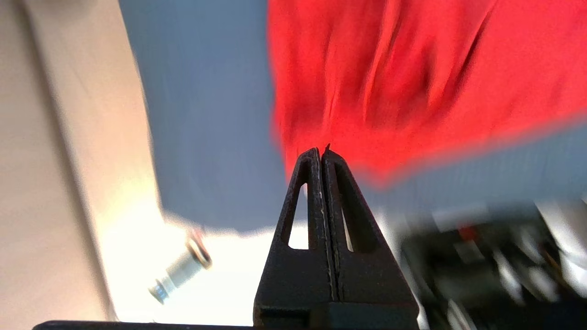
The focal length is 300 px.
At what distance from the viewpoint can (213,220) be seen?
13.20 inches

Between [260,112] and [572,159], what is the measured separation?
278mm

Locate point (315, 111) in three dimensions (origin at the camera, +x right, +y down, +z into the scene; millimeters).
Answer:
(18, -51, 255)

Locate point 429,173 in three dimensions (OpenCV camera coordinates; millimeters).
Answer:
(124, 2, 275)

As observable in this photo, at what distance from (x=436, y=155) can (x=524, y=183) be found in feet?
0.320

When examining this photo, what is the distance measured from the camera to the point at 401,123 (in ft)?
0.793

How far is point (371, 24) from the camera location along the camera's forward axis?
228 millimetres

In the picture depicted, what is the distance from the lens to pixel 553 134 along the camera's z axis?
250 millimetres

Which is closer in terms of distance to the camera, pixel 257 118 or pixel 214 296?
pixel 257 118

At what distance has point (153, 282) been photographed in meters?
0.970

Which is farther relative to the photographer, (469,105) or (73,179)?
(73,179)

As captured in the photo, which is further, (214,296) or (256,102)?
(214,296)

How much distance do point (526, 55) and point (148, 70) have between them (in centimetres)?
32.9

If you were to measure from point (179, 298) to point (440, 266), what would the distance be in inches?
31.34

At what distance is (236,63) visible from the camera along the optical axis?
0.848ft

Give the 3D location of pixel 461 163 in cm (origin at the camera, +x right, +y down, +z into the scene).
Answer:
(14.9, -0.7, 26.5)

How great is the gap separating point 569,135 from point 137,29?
402mm

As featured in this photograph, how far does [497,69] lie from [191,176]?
11.26 inches

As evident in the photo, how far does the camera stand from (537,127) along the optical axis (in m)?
0.246

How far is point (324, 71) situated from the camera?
244mm

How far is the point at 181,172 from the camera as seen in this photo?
30.8 cm
